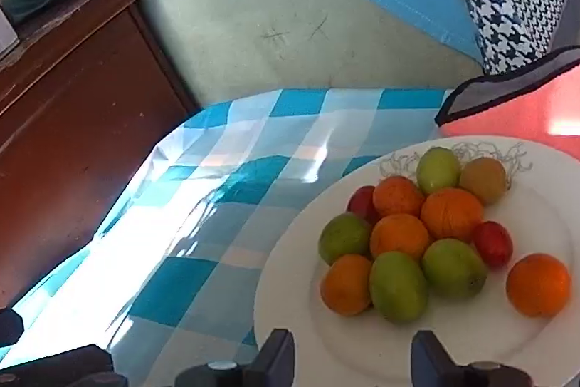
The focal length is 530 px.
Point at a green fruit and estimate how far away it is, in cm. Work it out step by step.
Pixel: (397, 284)
Edge pixels: (393, 251), (403, 323)
Apparent span = √((403 - 393)² + (323 - 251)²) = 73 px
True span ≈ 3.5 cm
Distance = focal length × true span / apparent span = 530 × 3.5 / 73 = 25.4 cm
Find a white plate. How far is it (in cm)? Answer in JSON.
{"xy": [354, 363], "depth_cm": 25.3}
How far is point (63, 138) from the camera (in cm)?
43.5
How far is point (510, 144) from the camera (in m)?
0.322
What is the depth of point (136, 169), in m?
0.512
